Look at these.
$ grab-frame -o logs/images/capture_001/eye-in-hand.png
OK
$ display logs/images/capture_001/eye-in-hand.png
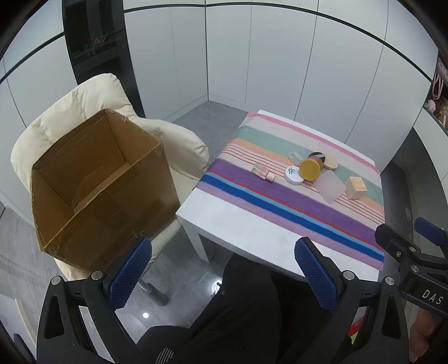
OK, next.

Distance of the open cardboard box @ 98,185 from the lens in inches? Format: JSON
{"result_in": 18.1}
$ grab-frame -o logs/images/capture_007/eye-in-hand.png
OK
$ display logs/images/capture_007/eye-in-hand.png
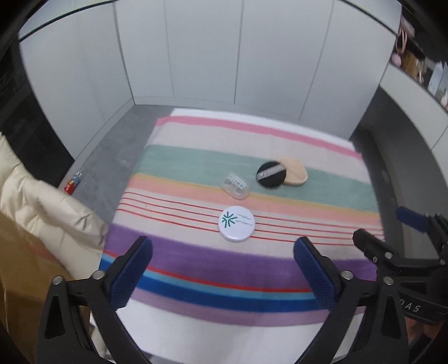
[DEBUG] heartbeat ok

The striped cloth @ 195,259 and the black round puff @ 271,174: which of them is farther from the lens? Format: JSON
{"result": "black round puff"}
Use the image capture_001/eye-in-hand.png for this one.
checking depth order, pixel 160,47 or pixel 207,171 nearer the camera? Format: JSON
{"result": "pixel 207,171"}
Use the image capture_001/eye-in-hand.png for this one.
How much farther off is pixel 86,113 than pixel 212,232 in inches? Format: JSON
{"result_in": 2.9}
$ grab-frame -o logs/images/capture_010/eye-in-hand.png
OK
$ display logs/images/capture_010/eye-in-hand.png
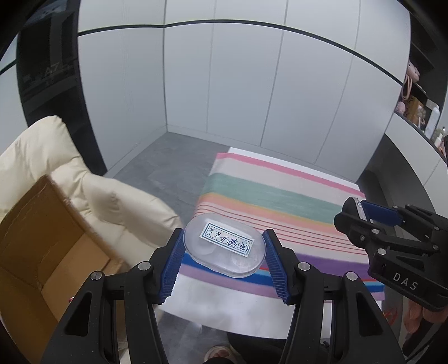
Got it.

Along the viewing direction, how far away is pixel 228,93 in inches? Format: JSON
{"result_in": 43.9}
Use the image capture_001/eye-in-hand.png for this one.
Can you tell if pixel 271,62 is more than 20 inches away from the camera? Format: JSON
{"result": true}
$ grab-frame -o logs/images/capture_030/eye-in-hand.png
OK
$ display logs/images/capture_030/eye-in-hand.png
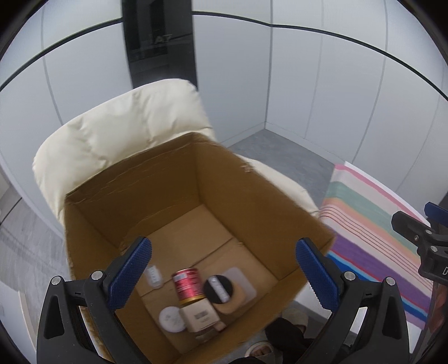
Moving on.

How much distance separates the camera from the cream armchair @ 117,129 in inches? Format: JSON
{"result_in": 14.1}
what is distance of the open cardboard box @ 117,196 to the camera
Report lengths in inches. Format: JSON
{"result_in": 11.2}
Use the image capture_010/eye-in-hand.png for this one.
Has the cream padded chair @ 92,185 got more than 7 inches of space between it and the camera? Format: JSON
{"result": true}
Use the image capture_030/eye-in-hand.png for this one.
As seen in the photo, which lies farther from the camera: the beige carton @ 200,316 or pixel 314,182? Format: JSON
{"result": "pixel 314,182"}
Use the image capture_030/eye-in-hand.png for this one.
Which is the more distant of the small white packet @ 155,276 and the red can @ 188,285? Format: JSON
{"result": "small white packet"}
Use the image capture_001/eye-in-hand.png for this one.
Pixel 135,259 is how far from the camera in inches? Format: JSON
{"result_in": 3.2}
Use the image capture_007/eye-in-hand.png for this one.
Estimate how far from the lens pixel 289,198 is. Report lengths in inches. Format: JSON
{"result_in": 11.7}
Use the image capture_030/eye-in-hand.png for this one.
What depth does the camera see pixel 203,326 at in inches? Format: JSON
{"result_in": 8.6}
